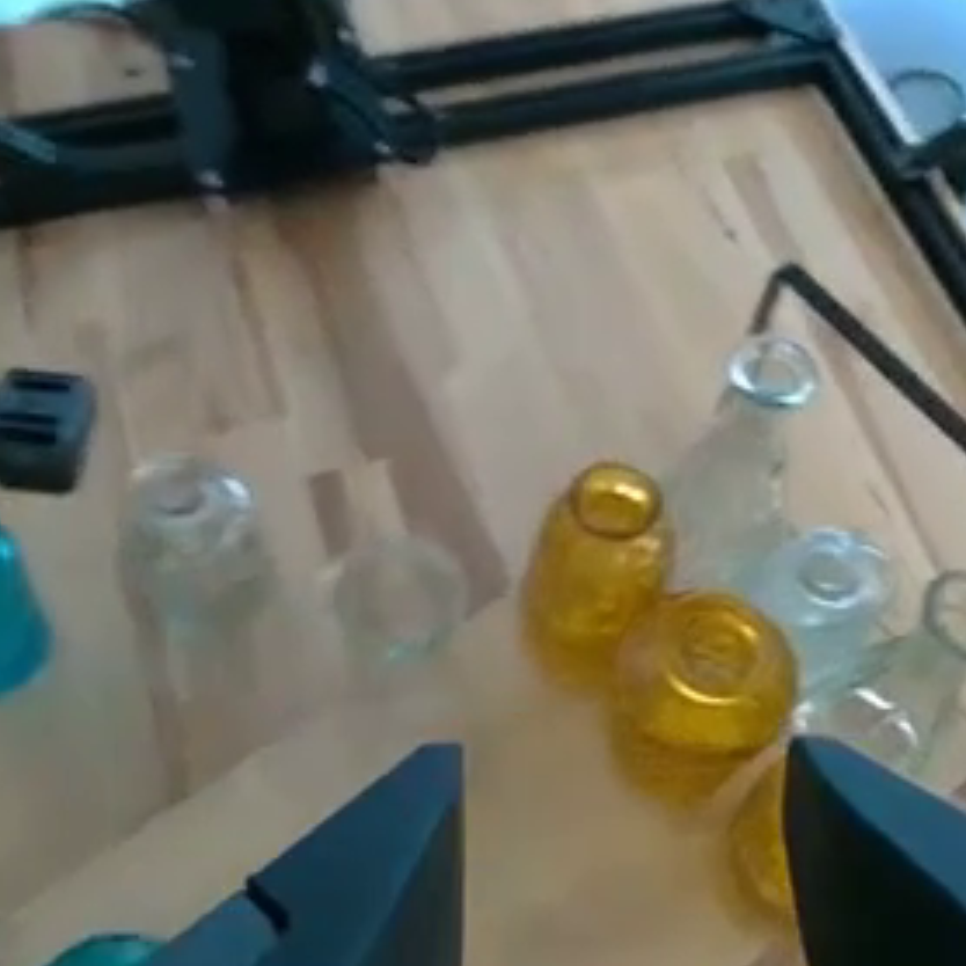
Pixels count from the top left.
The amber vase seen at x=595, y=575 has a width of 5 cm.
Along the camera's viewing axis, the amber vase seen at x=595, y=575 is 44 cm out.
